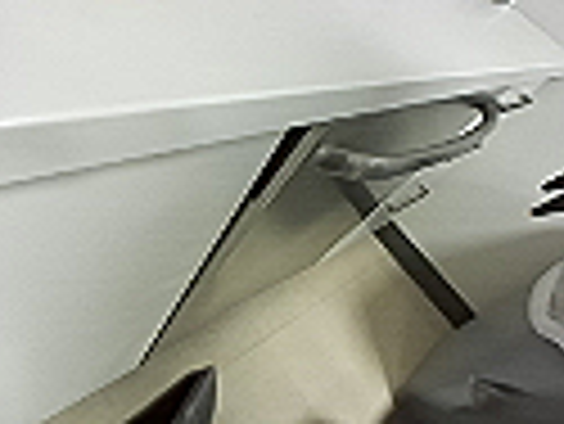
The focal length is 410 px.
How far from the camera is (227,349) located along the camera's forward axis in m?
1.11

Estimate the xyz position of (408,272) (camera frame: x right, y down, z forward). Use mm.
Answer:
(513, 248, 1677)

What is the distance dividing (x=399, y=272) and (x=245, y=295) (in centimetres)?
85.3

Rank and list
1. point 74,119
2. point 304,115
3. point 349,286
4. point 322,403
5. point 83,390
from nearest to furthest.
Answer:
1. point 74,119
2. point 304,115
3. point 83,390
4. point 322,403
5. point 349,286

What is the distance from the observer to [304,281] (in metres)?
1.40

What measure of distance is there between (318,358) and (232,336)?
0.923ft

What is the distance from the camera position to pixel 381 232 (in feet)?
5.58

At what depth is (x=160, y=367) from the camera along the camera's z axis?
39.45 inches

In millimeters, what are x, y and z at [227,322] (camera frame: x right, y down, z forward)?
(-154, 315, 1164)

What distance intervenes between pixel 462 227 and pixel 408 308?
14.31 inches

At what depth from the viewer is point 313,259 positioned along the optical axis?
4.000 ft

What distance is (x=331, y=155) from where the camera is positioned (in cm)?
44.8

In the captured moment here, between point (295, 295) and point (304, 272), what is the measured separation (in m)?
0.11

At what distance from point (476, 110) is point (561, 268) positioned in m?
0.54

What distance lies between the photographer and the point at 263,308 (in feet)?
4.10

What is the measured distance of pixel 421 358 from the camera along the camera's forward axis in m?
1.44

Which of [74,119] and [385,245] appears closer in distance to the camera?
[74,119]

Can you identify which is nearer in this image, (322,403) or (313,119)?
(313,119)

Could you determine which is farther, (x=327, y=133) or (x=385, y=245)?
(x=385, y=245)

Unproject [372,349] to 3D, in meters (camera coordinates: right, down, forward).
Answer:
(0.298, 0.456, 1.360)

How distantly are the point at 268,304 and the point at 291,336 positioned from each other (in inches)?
4.59

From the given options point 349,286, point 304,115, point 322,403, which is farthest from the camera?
point 349,286

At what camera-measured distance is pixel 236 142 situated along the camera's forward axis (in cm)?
36.5
